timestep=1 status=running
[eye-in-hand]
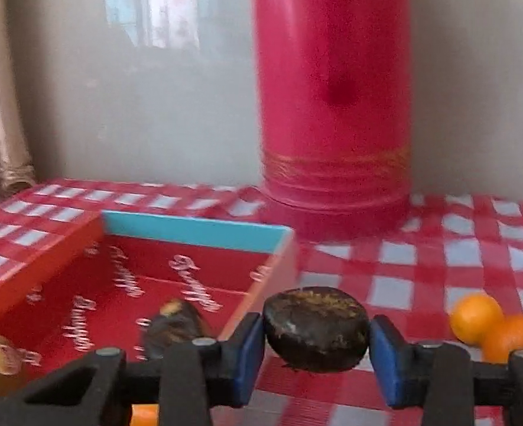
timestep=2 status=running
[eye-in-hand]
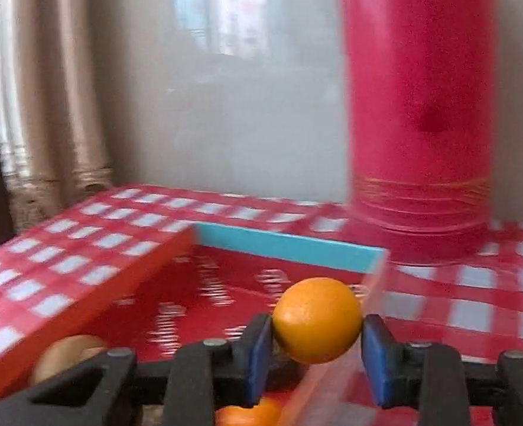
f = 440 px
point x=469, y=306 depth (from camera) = 31.0 centimeters
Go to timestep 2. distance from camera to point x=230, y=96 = 60.6 centimeters
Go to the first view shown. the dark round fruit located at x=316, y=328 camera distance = 11.7 centimeters
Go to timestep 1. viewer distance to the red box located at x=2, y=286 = 25.3 centimeters
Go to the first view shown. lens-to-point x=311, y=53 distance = 32.7 centimeters
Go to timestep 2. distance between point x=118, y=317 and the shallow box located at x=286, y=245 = 13.7 centimeters
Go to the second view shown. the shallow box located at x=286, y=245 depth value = 33.5 centimeters
